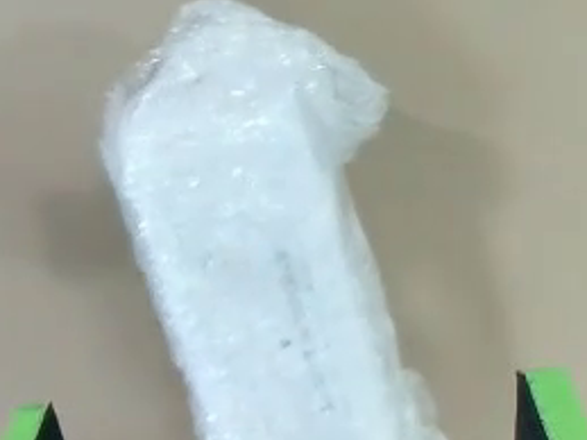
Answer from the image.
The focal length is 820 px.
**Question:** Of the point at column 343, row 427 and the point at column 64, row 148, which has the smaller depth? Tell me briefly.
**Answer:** Looks like the point at column 343, row 427.

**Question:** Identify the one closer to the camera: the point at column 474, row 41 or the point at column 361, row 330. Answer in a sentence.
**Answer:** The point at column 361, row 330 is the nearer one.

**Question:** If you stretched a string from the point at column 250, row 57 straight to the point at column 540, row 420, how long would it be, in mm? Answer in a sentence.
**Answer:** That's roughly 114 mm.

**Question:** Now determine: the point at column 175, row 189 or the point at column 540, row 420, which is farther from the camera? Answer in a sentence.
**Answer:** The point at column 175, row 189 is farther.

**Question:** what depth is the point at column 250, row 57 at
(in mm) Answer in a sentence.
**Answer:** The point at column 250, row 57 sits about 197 mm away.

